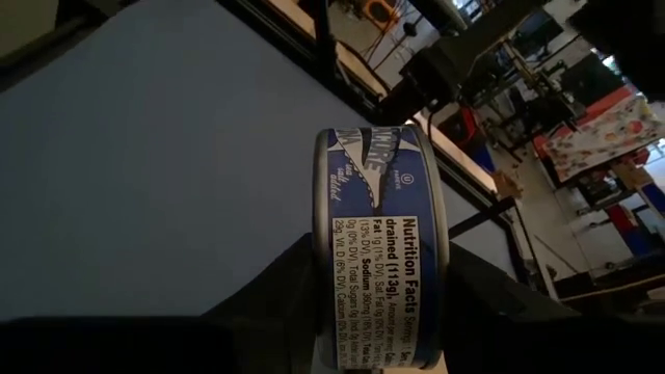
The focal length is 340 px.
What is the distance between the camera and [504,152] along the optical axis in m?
4.411

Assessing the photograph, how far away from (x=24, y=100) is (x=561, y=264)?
4.357 m

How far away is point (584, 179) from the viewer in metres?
5.404

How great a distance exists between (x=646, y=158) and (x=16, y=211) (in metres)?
6.603

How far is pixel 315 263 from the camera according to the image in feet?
0.281

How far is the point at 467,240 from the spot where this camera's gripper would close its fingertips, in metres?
0.511

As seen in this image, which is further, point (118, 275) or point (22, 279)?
point (118, 275)

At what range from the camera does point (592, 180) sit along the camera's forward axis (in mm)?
5273

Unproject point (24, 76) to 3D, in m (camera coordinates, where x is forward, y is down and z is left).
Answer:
(0.236, -0.080, 0.219)

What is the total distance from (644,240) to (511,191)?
316.8 centimetres

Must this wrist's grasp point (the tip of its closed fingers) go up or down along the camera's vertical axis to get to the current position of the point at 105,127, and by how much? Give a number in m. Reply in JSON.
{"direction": "up", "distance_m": 0.066}

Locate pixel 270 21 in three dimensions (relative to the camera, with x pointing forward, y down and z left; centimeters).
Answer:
(48.9, -24.4, 9.4)

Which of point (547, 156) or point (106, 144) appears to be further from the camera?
point (547, 156)

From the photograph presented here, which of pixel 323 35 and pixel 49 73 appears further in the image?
pixel 323 35

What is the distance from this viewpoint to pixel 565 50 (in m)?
4.290

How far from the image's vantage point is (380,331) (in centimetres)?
8.2

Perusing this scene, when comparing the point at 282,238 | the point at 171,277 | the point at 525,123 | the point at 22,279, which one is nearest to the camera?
the point at 22,279

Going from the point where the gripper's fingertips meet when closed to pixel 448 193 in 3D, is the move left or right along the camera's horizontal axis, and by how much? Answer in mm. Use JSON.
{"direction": "right", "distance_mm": 197}

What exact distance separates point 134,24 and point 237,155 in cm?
16.3

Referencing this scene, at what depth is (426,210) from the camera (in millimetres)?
84

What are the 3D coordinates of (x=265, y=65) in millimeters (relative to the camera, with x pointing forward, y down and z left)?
(442, -162, 91)

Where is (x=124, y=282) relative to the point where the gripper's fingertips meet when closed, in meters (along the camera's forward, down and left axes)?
(0.103, 0.040, 0.144)

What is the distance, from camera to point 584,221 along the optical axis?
490.9cm

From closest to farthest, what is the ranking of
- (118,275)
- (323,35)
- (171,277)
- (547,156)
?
(118,275) < (171,277) < (323,35) < (547,156)

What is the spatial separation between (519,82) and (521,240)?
479.8 centimetres

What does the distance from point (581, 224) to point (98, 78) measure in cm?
600.3

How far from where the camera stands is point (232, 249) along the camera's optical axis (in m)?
0.275
